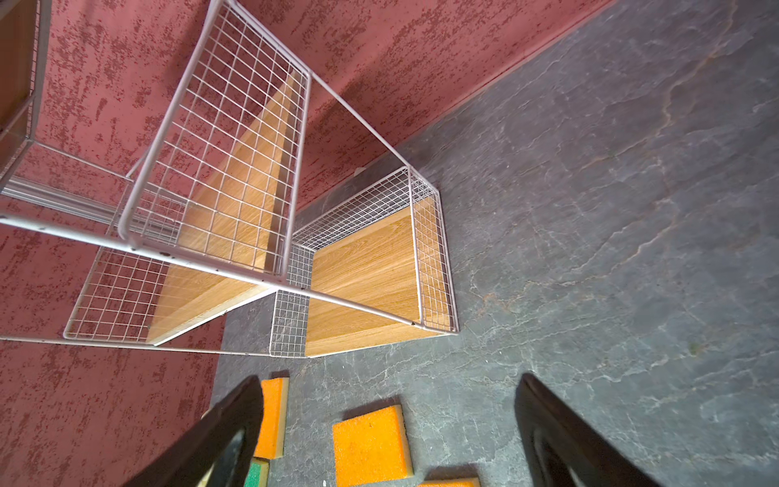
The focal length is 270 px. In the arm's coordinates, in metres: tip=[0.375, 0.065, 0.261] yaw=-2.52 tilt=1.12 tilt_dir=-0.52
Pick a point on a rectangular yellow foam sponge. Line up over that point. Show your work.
Rectangular yellow foam sponge: pixel (369, 438)
Spot straight below the gripper: (553, 391)
Error right in the picture ≈ -0.220 m
Error up in the picture ≈ -0.048 m
Picture right, in the arm's axes = (cos(yaw), sin(yaw)) = (cos(-2.52), sin(-2.52)) = (-0.813, -0.582)
Picture up, in the arm's axes = (-sin(yaw), cos(yaw)) = (0.582, -0.813)
Move = error right · picture right + error up · picture up = -0.220 · (-0.813, -0.582) + (-0.048) · (0.582, -0.813) = (0.151, 0.167) m
New position = tip + move = (0.375, 0.065) + (0.151, 0.167) = (0.526, 0.232) m
Distance to move = √(0.151² + 0.167²) = 0.225 m
Lined up to begin with (within 0.02 m)? 0.225 ≥ 0.02, so no
